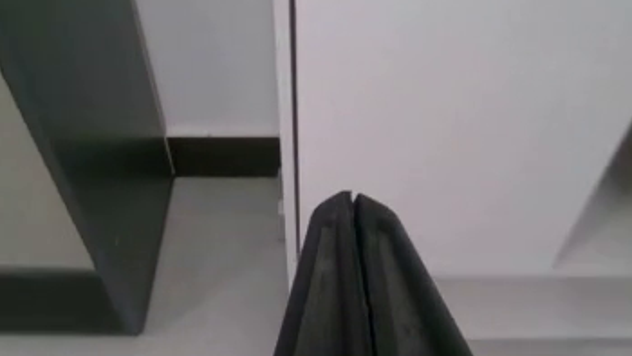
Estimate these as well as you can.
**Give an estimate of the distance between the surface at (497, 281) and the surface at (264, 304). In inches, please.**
Approx. 12.0 inches

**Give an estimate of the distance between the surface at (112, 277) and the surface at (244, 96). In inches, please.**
Approx. 12.6 inches

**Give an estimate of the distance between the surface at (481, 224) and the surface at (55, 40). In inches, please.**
Approx. 16.4 inches

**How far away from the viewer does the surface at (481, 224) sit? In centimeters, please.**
Approx. 57.3 centimeters

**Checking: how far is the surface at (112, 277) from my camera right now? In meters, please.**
Approx. 0.629 meters

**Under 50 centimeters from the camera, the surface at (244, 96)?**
No

